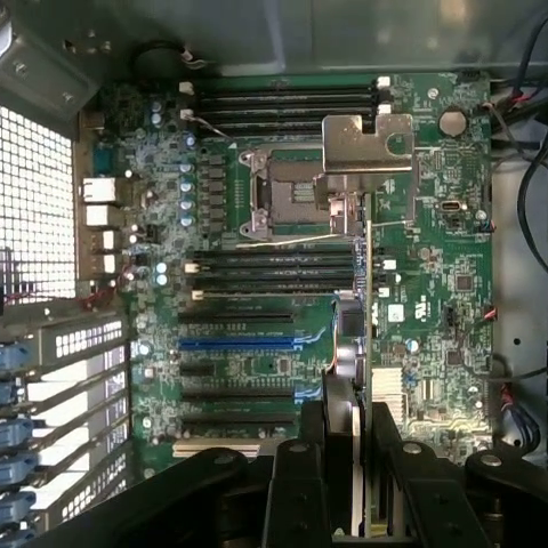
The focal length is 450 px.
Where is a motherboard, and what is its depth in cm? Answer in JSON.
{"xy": [241, 265], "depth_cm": 34.6}
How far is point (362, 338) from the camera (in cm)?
14.6
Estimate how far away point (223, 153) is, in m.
0.348
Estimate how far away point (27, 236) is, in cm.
26.3
